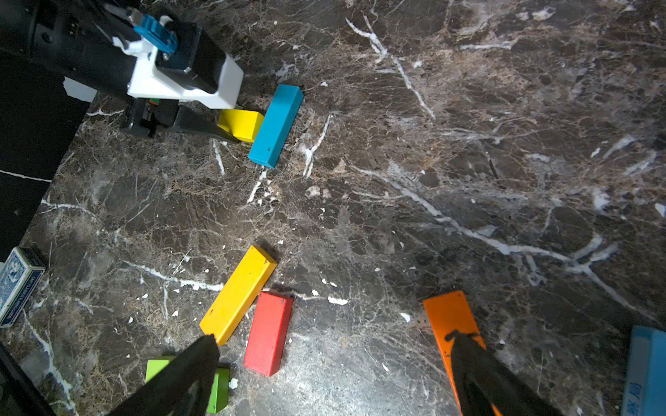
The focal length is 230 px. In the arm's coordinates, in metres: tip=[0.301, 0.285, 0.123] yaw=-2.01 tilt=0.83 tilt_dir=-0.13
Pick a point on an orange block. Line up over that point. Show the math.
Orange block: at (446, 312)
Spot straight below the gripper: (372, 320)
Offset right in the image ≈ 0.056 m
Offset up in the image ≈ 0.008 m
Image right, in the arm's axes = (cos(yaw), sin(yaw)) = (cos(-2.01), sin(-2.01)) = (-0.425, -0.905)
Image up, in the arm's axes = (-sin(yaw), cos(yaw)) = (0.905, -0.425)
Move = offset right × image right + offset up × image up = 0.056 × (-0.425, -0.905) + 0.008 × (0.905, -0.425) = (-0.017, -0.054) m
Target = tip + move = (0.301, 0.285) + (-0.017, -0.054) = (0.284, 0.231) m
Distance to move = √((-0.017)² + (-0.054)²) = 0.057 m
Already lined up (within 0.02 m)? 0.057 ≥ 0.02, so no
